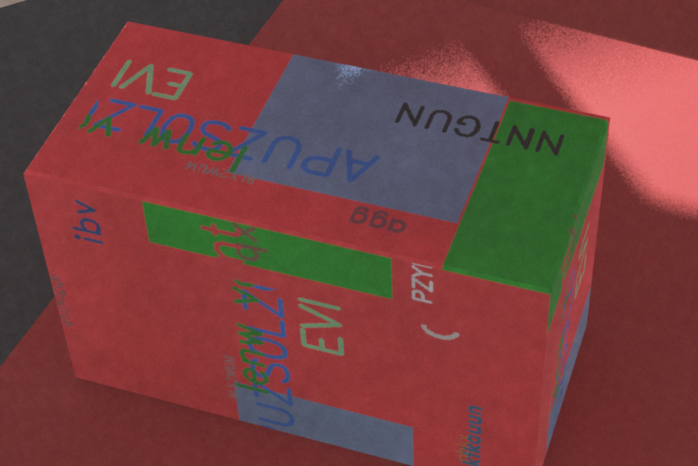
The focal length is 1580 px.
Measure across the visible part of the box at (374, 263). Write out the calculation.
Physical span ≈ 14.8 cm
Endpoints: (29, 195), (588, 306)
Apparent span = sqrt((588 - 29)^2 + (306 - 195)^2) = 570 px
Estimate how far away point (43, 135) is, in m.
0.518
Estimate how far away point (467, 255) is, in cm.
34.9
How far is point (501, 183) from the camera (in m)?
0.364
